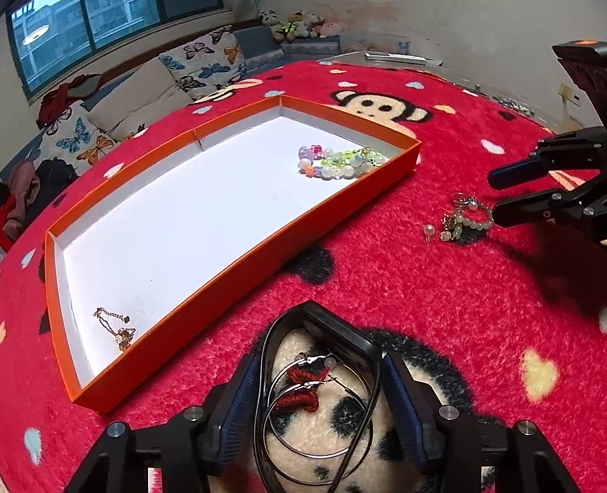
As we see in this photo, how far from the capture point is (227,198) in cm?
21.6

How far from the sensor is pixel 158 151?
0.244m

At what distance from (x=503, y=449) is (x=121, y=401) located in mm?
177

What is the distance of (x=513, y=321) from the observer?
125mm

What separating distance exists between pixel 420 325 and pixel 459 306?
0.091ft

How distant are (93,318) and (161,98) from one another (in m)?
1.761

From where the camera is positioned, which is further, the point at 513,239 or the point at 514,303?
the point at 513,239

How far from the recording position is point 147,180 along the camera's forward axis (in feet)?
0.805

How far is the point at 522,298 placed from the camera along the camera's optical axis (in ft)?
0.438

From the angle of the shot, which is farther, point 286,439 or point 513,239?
point 513,239

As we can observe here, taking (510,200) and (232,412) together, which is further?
(510,200)

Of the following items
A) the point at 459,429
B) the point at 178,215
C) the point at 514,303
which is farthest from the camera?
the point at 178,215

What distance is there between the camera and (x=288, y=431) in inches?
4.12

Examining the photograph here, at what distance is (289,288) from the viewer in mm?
157

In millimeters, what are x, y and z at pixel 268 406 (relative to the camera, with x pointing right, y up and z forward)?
(-17, -70, 109)

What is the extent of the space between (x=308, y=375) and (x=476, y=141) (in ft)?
0.996

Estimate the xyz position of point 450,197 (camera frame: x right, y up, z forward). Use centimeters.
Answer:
(11.8, 4.3, 20.3)

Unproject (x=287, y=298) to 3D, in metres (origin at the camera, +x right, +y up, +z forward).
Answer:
(-0.009, -0.029, 0.152)

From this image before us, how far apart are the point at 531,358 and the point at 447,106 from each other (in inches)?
13.91

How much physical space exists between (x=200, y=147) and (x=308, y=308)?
0.751ft

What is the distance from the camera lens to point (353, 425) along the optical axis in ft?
0.340

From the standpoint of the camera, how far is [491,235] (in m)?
0.170

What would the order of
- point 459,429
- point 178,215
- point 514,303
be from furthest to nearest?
point 178,215 → point 514,303 → point 459,429
